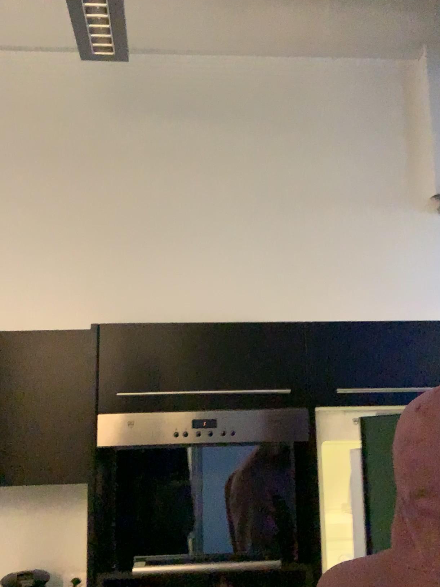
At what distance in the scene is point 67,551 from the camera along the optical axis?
2014 mm

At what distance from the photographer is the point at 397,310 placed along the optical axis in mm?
2220

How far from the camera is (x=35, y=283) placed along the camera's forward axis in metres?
2.09

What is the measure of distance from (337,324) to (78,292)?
97cm

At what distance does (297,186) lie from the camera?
2244 mm

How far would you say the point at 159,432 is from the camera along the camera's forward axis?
59.2 inches

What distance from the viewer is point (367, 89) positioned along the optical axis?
2.32 metres

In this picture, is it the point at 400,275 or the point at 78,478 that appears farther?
the point at 400,275

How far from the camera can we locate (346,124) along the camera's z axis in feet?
7.52

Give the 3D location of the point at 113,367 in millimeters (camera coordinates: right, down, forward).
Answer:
(-276, 192, 1500)

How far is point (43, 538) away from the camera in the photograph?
200 centimetres

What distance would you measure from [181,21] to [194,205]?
76 cm

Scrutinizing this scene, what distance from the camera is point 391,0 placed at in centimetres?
235

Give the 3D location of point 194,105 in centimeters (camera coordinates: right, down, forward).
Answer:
(-10, -74, 224)

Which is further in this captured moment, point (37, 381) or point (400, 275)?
point (400, 275)

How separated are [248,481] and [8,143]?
1511 millimetres

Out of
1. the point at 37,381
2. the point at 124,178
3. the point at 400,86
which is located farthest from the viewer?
the point at 400,86

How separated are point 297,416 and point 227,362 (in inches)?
9.2

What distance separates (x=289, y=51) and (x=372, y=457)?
175cm

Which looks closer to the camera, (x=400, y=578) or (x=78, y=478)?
(x=400, y=578)

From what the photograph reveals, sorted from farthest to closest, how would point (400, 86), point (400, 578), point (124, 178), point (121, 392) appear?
point (400, 86) → point (124, 178) → point (121, 392) → point (400, 578)

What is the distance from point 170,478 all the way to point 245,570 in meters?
1.36

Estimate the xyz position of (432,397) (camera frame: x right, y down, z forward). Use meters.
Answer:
(0.33, 0.16, 0.90)
